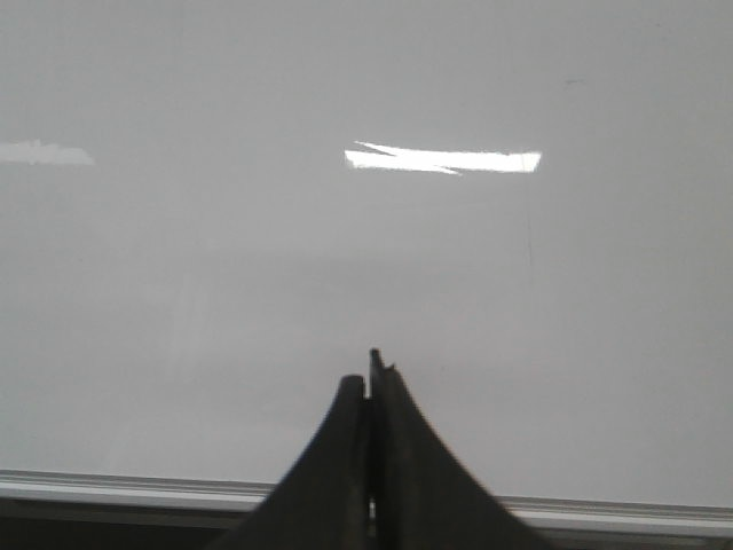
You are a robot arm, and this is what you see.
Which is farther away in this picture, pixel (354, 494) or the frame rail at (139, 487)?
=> Farther: the frame rail at (139, 487)
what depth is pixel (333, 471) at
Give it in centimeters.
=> About 7.8 cm.
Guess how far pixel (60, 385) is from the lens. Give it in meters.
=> 0.362 m or so.
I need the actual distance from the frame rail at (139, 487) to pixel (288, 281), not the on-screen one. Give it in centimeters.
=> About 16.4 cm apart.
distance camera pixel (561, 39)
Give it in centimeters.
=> 32.0 cm, roughly.
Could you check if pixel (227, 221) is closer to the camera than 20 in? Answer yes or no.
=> yes
